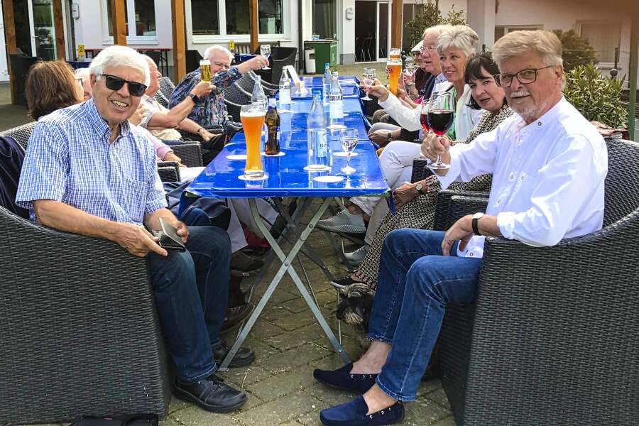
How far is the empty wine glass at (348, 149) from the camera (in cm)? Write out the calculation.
Edges: (348, 128), (348, 175)
Actual size ≈ 20.2 cm
Size in pixels = 175 - 128 = 47 px
Focal length ≈ 660 px
Distance from the camera = focal length * actual size / size in pixels = 660 * 20.2 / 47 = 283.7 cm
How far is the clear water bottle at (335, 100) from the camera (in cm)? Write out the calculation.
Edges: (336, 71), (337, 129)
Actual size ≈ 36.7 cm
Size in pixels = sqrt((337 - 336)^2 + (129 - 71)^2) = 58 px
Distance from the camera = focal length * actual size / size in pixels = 660 * 36.7 / 58 = 417.6 cm
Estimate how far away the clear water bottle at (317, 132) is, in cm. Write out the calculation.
Edges: (319, 95), (316, 171)
Actual size ≈ 35.0 cm
Size in pixels = sqrt((319 - 316)^2 + (171 - 95)^2) = 76 px
Distance from the camera = focal length * actual size / size in pixels = 660 * 35.0 / 76 = 303.9 cm
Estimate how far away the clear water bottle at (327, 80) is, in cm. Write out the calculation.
Edges: (328, 63), (325, 103)
Actual size ≈ 33.7 cm
Size in pixels = sqrt((328 - 325)^2 + (103 - 63)^2) = 40 px
Distance from the camera = focal length * actual size / size in pixels = 660 * 33.7 / 40 = 556.1 cm
